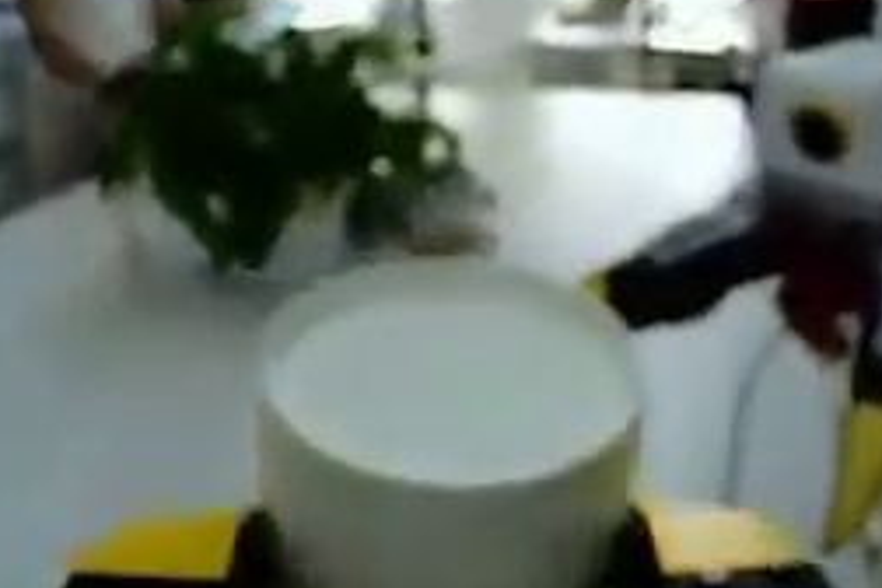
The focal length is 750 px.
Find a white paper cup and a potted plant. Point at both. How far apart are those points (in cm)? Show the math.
White paper cup: at (453, 400), depth ~ 9.1 cm
Potted plant: at (257, 138), depth ~ 69.4 cm
Difference across the image ~ 17.5 cm
Depth difference = 69.4 - 9.1 = 60.3 cm
Distance = sqrt(difference across the image**2 + depth difference**2) = sqrt(17.5**2 + 60.3**2) = 62.8 cm
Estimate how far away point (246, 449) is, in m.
0.546
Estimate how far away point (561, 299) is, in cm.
11.0
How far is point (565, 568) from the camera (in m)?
0.085
